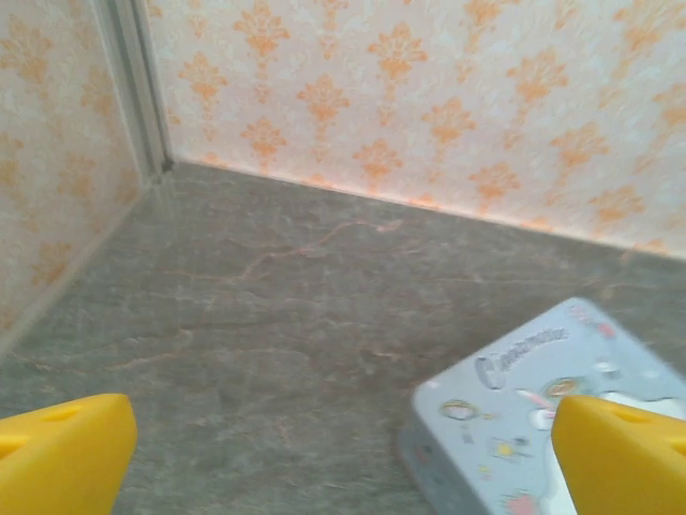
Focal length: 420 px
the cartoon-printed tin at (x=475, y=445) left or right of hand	right
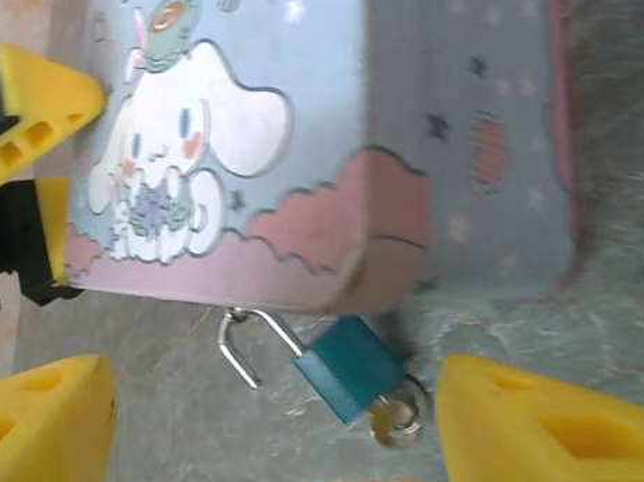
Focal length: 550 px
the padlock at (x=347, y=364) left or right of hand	right
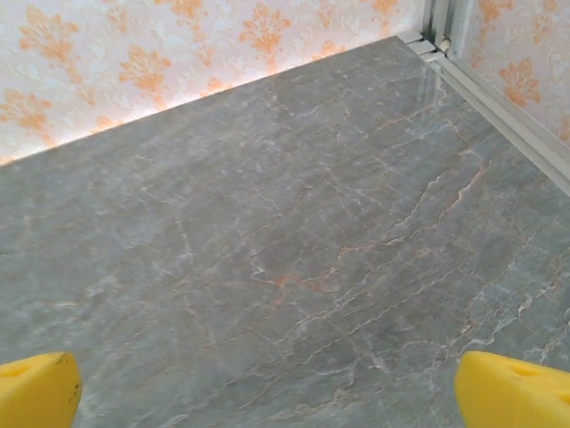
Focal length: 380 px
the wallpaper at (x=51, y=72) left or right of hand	left
